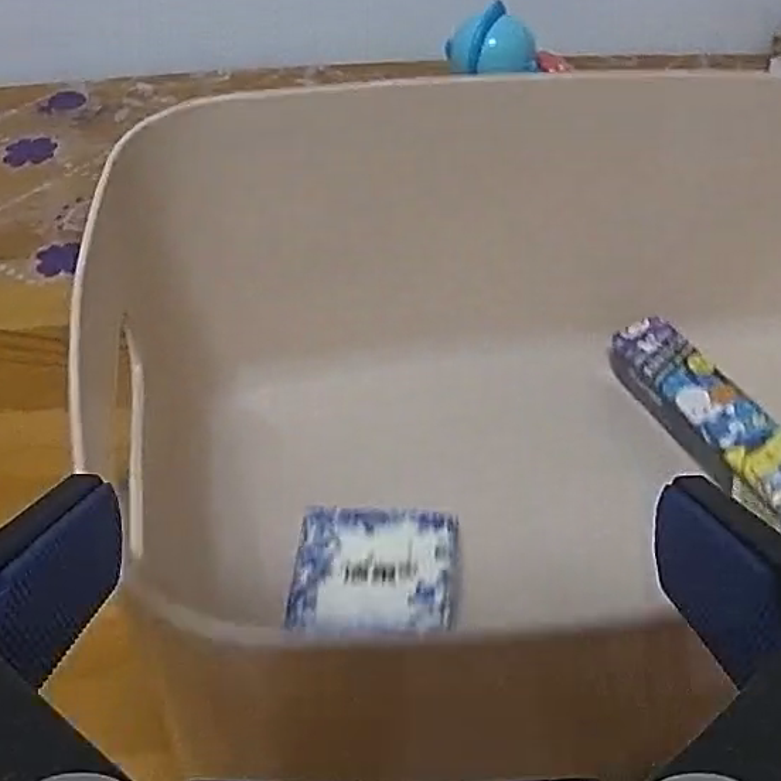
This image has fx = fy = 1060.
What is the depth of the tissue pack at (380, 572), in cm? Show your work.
True span ≈ 4.7 cm
Edges: (292, 571), (459, 574)
Apparent span = √((459 - 292)² + (574 - 571)²) = 167 px
Depth = focal length × true span / apparent span = 1060 × 4.7 / 167 = 29.8 cm
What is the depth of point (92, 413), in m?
0.21
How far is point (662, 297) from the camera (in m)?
0.39
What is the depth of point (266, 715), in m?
0.17
